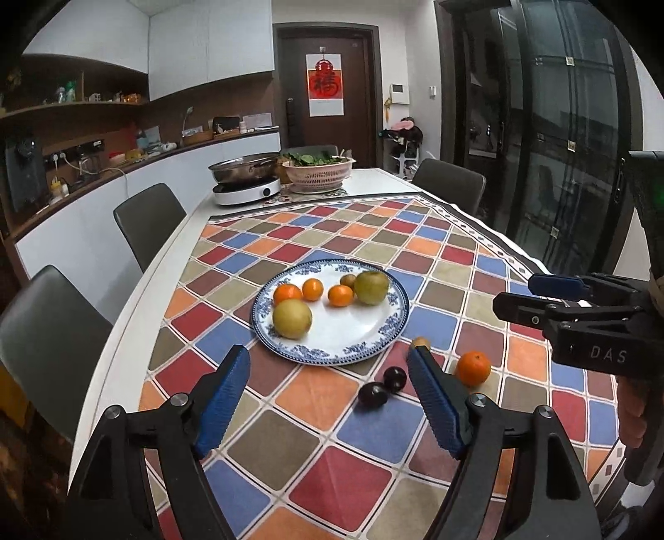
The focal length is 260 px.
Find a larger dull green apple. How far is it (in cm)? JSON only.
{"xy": [291, 315], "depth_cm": 29.2}
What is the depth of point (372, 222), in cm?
60.7
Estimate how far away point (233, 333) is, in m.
0.326
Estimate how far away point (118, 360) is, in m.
0.276
